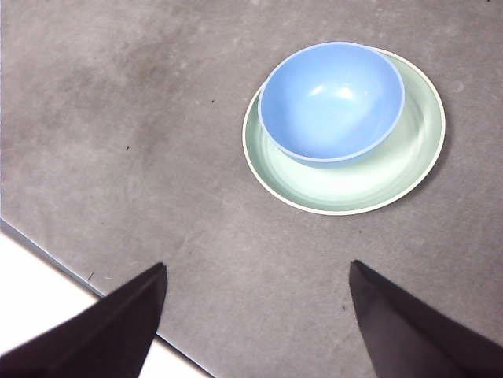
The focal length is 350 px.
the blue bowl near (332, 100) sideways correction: Right by 9 cm
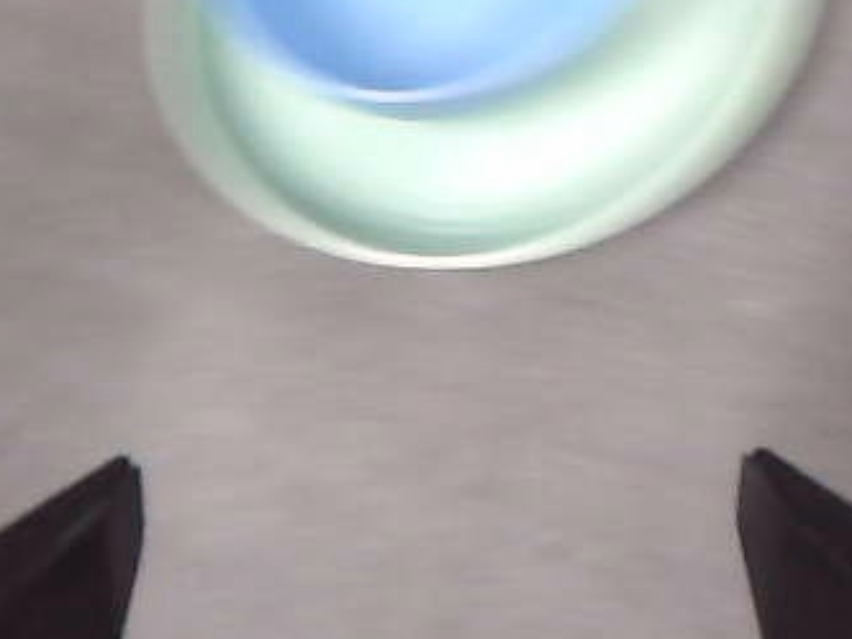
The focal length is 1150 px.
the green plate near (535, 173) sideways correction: Right by 3 cm
